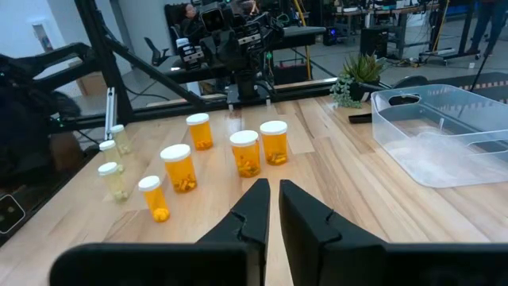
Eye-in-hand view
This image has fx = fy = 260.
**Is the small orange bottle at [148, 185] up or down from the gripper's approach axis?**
down

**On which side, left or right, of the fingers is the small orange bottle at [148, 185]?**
left

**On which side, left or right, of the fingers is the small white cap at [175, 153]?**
left

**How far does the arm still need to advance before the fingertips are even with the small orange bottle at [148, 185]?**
191 mm

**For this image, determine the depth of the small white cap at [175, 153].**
385 mm

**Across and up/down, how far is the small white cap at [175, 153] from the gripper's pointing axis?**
left: 128 mm and down: 92 mm

